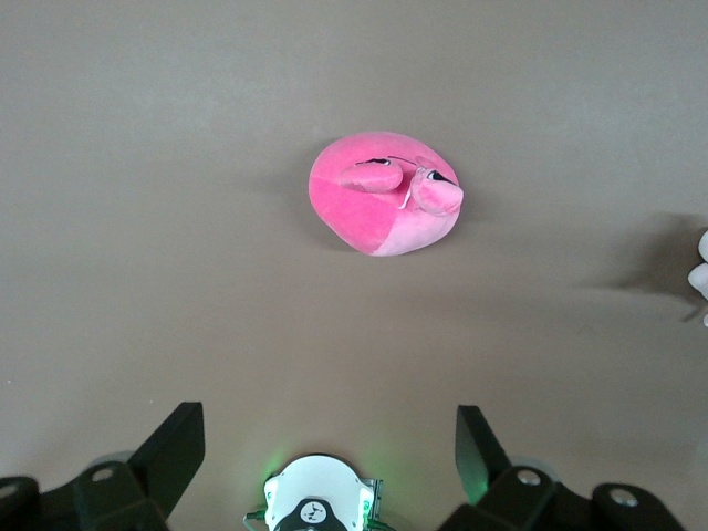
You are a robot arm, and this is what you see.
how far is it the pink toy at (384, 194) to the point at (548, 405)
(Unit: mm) 456 mm
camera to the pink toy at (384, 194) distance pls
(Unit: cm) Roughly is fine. 44 cm
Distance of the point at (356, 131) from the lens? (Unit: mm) 573 mm
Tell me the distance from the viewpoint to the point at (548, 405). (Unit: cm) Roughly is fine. 67 cm
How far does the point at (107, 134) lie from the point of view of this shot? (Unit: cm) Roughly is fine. 59 cm
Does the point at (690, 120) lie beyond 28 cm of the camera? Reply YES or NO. YES
